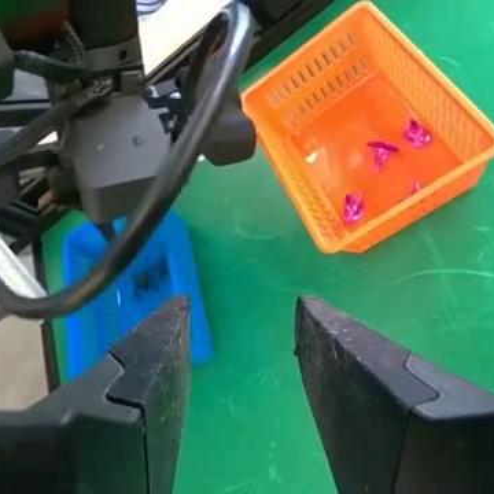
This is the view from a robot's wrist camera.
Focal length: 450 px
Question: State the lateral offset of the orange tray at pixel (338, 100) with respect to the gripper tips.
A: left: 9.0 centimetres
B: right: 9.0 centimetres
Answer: B

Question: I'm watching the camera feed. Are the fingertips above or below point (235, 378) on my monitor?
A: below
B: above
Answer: B

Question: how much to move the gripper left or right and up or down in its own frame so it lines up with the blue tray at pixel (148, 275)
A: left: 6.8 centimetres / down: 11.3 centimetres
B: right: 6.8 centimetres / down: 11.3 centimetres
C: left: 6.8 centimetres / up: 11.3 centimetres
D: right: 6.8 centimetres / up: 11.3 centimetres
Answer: A

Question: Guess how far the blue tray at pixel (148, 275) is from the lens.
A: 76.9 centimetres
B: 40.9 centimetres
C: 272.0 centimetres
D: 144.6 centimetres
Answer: B

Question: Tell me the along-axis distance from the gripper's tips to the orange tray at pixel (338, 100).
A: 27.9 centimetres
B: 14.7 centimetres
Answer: A

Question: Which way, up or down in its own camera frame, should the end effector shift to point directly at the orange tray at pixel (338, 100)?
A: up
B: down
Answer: A

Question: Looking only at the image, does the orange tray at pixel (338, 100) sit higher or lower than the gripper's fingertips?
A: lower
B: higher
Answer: B

